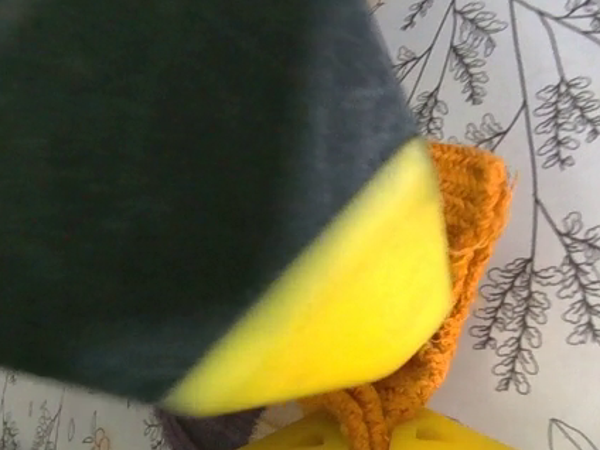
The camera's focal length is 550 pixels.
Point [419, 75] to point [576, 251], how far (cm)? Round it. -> 6 centimetres
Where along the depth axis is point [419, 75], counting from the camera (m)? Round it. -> 0.13 metres
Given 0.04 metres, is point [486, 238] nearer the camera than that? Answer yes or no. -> no
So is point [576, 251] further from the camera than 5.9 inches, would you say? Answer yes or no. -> no
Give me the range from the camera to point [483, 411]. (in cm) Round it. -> 10 centimetres
